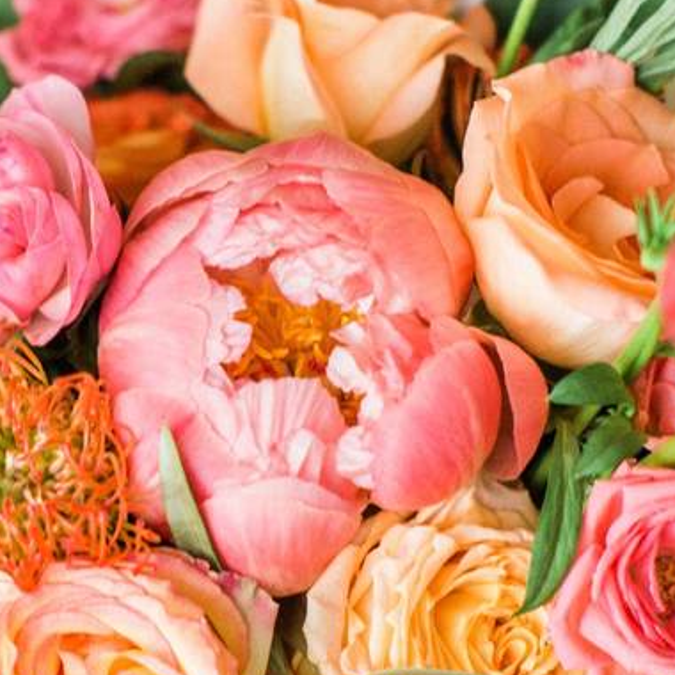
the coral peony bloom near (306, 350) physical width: 9.5 cm
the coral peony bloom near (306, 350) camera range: 62.5 cm
